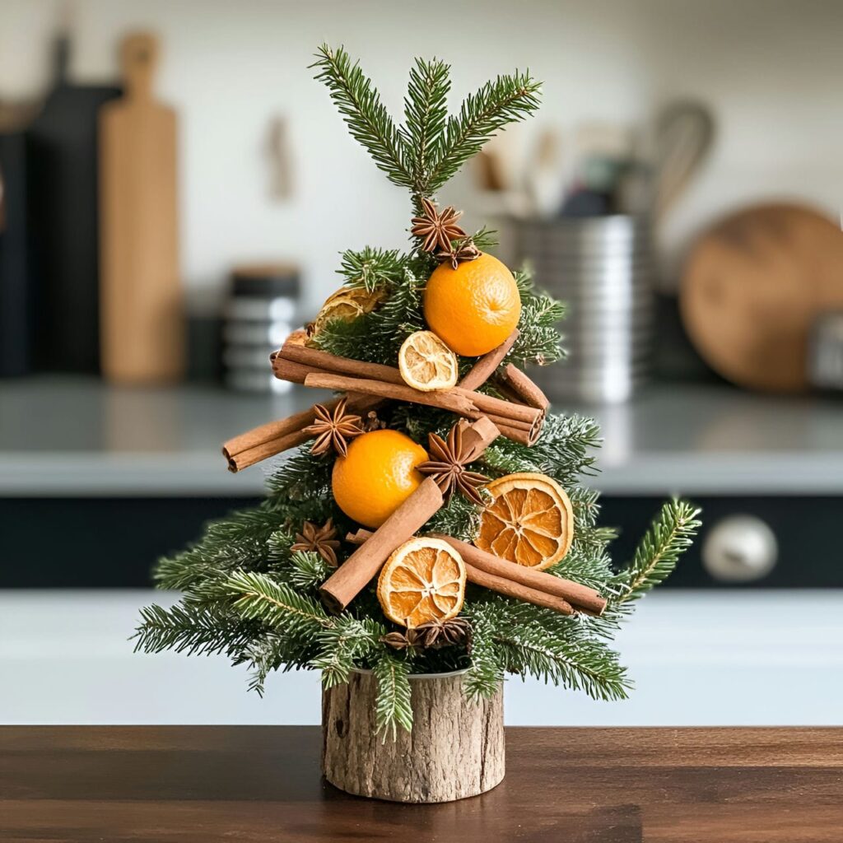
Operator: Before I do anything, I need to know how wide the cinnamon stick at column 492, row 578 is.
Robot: 1.7 cm
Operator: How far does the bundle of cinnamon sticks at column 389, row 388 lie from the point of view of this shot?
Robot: 112.2 cm
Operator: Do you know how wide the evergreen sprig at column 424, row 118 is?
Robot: 10.8 cm
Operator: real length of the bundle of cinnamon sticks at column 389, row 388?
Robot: 17.8 cm
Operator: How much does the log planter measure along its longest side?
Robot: 10.0 cm
